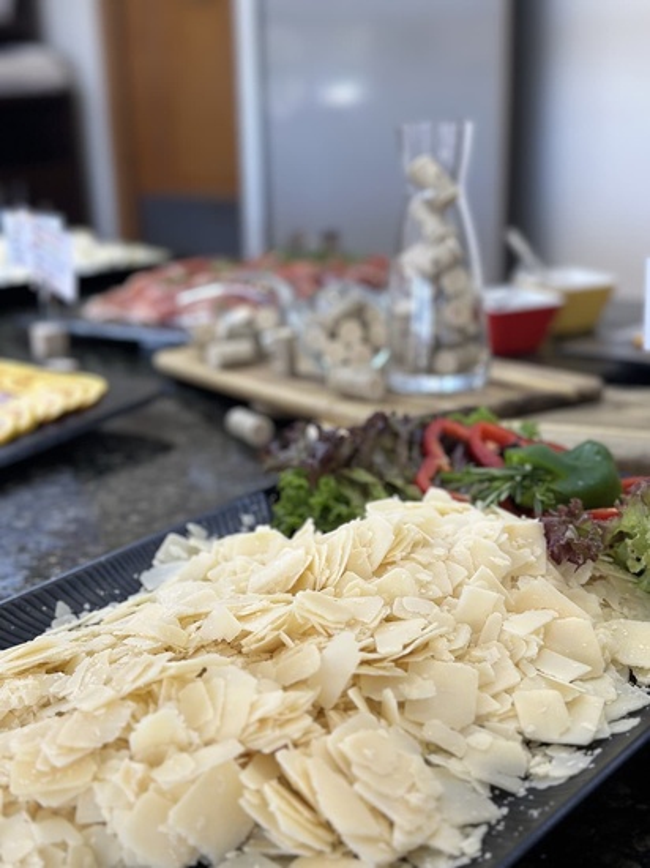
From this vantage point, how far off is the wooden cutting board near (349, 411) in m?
1.46
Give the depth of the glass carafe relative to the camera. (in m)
1.45
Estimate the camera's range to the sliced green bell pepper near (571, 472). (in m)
1.16
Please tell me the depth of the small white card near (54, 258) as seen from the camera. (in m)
1.76
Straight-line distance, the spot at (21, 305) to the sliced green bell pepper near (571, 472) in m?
1.16
